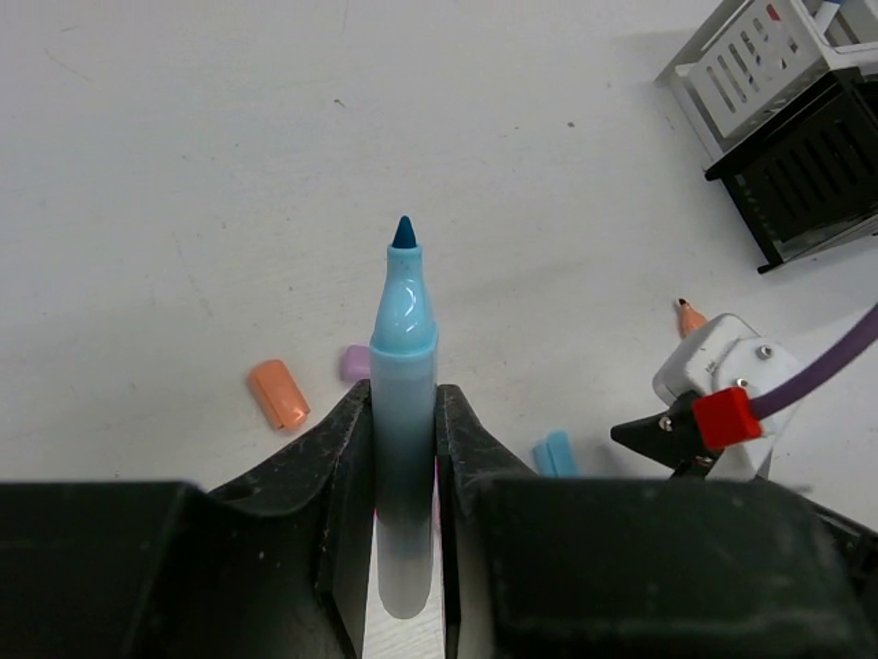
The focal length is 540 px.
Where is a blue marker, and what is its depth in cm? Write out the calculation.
Pixel: (404, 339)
Endpoints: (373, 418), (432, 418)
Size in pixels = 432 - 373 = 59 px
True size ≈ 1.3 cm
Depth = focal length × true size / size in pixels = 540 × 1.3 / 59 = 11.9 cm
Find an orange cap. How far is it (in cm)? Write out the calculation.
Pixel: (272, 385)
Endpoints: (260, 364), (295, 426)
Size in pixels = √((295 - 260)² + (426 - 364)²) = 71 px
True size ≈ 4.4 cm
Depth = focal length × true size / size in pixels = 540 × 4.4 / 71 = 33.5 cm
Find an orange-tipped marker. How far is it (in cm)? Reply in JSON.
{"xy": [690, 312], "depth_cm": 43.5}
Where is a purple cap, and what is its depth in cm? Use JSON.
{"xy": [354, 360], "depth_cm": 34.4}
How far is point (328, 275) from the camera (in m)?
0.37
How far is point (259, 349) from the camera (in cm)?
34.5
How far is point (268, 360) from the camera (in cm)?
34.5
